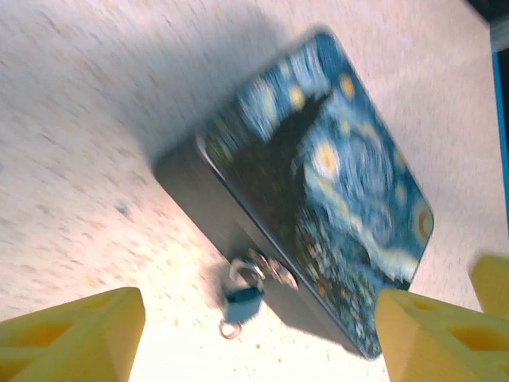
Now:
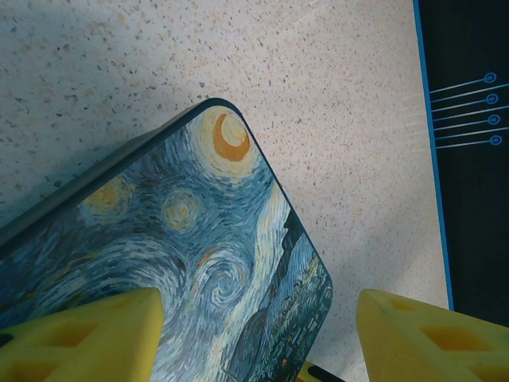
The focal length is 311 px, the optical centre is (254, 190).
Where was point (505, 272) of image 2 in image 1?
out of view
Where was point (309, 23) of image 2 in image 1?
[392, 45]
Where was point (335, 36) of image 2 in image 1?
[412, 63]
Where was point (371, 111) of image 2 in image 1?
[440, 135]
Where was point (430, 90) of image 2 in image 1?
out of view
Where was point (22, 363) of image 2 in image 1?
on the gripper
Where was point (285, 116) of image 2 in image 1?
hidden
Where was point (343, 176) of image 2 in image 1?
hidden
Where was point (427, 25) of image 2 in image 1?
[508, 95]
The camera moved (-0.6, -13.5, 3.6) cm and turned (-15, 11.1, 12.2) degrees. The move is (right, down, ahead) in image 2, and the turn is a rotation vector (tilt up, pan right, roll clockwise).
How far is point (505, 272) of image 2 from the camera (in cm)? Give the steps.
Match in image 1: out of view, so can't triangulate
Depth ≈ 58.2 cm
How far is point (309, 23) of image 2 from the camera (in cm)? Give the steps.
Match in image 1: (392, 45)
Lens distortion: small
With the camera's turn undone = (392, 45) rotated by (15, -11.1, -12.2) degrees = (297, -82)
Parallax in y = -82 - 23 = -105 px
Pixels from centre = -82 - 190 = -272 px
Depth = (focal length × move down - pixels from centre × move ahead) / parallax = (311 × (-13.5) - (-272) × 3.6) / (-105) = (-4198.5 - (-979.2)) / (-105) = -3219.3 / (-105) = 30.7 cm
